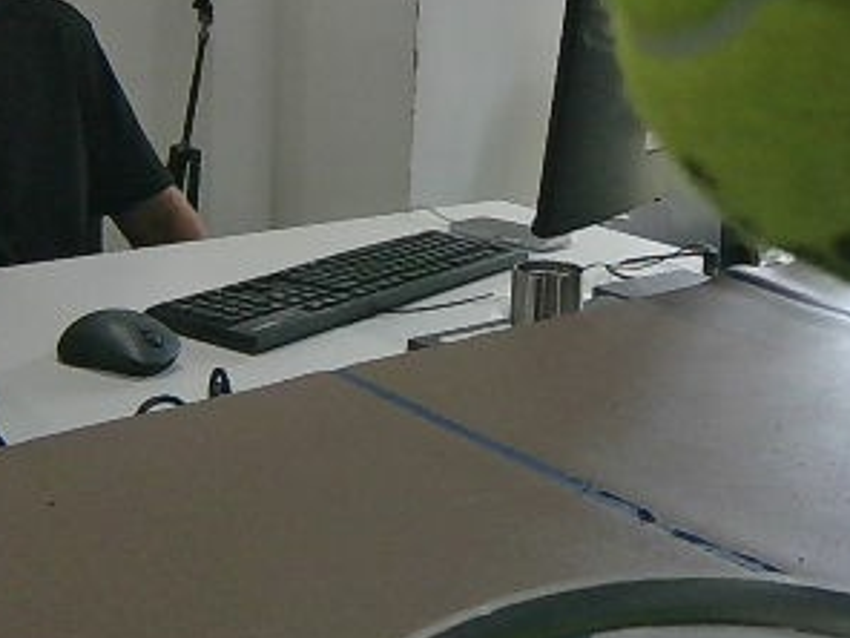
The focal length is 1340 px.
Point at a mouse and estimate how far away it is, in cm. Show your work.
Location: (110, 340)
Edges: (63, 330), (176, 351)
Apparent size = sqrt((176 - 63)^2 + (351 - 330)^2) = 115 px
Physical size ≈ 9.4 cm
Depth = focal length * physical size / apparent size = 1340 * 9.4 / 115 = 109.5 cm
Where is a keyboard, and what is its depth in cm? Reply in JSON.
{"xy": [257, 311], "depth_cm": 123.6}
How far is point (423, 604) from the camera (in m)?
0.56
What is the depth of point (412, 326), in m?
1.27
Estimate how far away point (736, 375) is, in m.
0.89
